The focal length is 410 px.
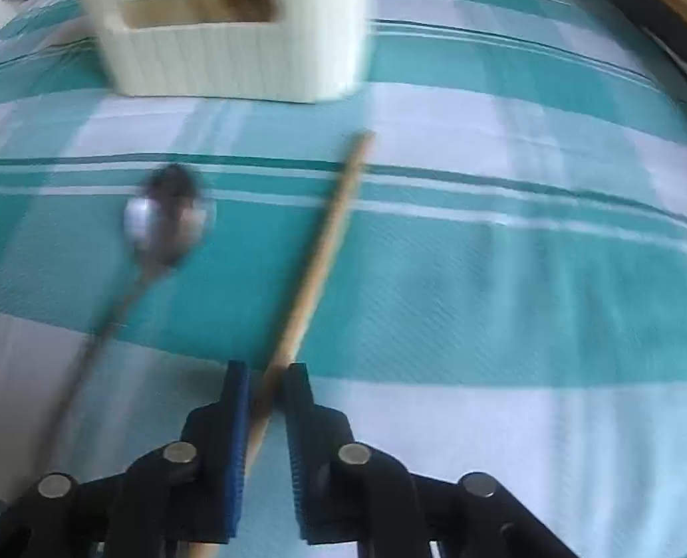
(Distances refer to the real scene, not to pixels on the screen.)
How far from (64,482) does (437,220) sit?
155 mm

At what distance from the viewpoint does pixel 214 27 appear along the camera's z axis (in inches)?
6.60

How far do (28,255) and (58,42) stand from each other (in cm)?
28.7

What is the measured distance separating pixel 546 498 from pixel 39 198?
0.857 feet

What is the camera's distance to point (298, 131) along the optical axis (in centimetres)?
19.2

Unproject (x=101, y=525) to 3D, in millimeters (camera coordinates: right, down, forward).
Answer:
(-43, 48, 57)

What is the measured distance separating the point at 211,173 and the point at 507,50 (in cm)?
23.6

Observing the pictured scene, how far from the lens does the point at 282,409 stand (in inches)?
4.84

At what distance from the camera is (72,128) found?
19.8 cm

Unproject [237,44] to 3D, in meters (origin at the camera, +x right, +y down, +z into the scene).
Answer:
(-0.048, -0.118, 0.176)

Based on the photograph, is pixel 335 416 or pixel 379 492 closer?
pixel 379 492

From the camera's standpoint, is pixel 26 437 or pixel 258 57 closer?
pixel 26 437

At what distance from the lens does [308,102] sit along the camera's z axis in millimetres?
205

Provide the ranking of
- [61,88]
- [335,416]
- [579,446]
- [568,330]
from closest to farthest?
1. [335,416]
2. [579,446]
3. [568,330]
4. [61,88]

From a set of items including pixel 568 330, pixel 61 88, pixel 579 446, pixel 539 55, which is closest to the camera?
pixel 579 446

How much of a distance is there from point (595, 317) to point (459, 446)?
7.9cm

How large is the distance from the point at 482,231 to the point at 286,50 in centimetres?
12.5

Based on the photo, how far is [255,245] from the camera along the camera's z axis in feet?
0.511

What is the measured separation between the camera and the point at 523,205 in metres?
0.172

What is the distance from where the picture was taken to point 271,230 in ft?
0.524

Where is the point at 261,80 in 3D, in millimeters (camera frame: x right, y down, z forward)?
(-40, -105, 194)

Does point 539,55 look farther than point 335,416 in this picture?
Yes

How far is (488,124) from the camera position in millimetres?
202
